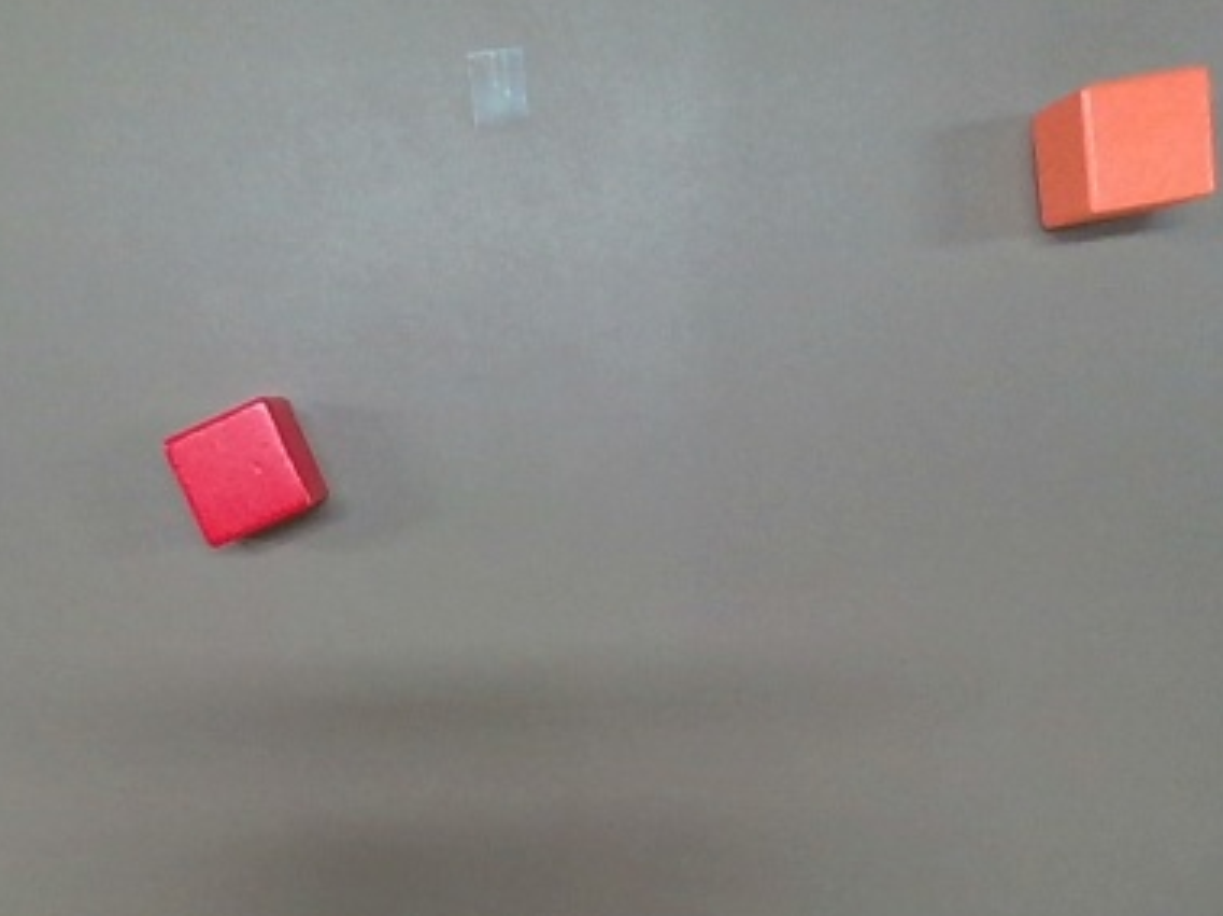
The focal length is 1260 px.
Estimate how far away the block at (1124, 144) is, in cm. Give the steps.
True size ≈ 5.0 cm
Edges: (1114, 83), (1136, 210)
Size in pixels = √((1136 - 1114)² + (210 - 83)²) = 129 px
Depth = focal length · true size / size in pixels = 1260 · 5.0 / 129 = 48.8 cm
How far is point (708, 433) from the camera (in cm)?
55.7
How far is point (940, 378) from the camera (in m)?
0.550
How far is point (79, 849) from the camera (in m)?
0.602
